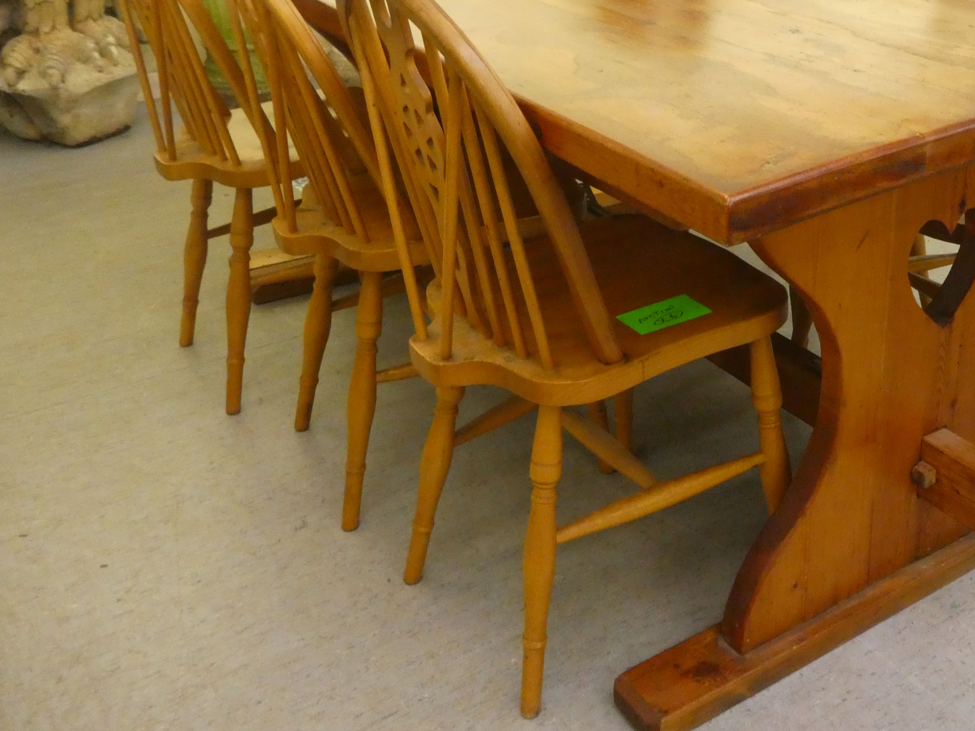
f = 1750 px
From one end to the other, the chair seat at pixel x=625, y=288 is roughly 0.4 meters.
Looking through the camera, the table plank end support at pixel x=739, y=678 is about 1.9 meters away.
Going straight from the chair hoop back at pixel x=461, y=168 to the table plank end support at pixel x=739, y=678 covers 0.6 meters.
